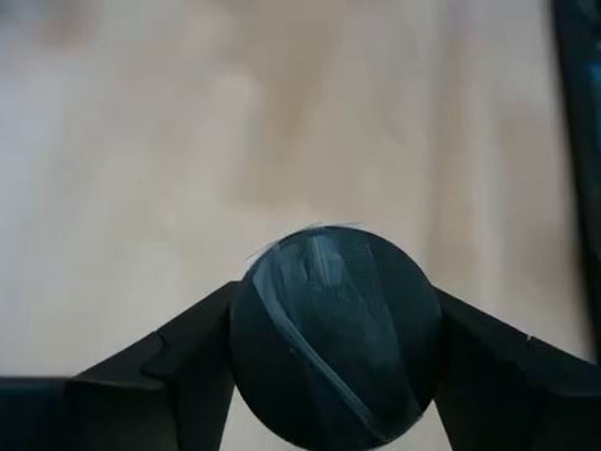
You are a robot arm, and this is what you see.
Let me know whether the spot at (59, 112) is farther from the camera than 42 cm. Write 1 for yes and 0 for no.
0
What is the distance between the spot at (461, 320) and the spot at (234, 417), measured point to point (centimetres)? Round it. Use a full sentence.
The estimated distance from the spot at (234, 417) to the spot at (461, 320) is 17 cm.
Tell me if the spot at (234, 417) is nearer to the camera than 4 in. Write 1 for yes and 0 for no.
0
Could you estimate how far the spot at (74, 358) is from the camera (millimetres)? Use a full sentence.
The camera sees the spot at (74, 358) at a depth of 229 mm.
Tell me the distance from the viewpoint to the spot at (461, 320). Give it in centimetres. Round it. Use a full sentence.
The estimated depth of the spot at (461, 320) from the camera is 8 cm.
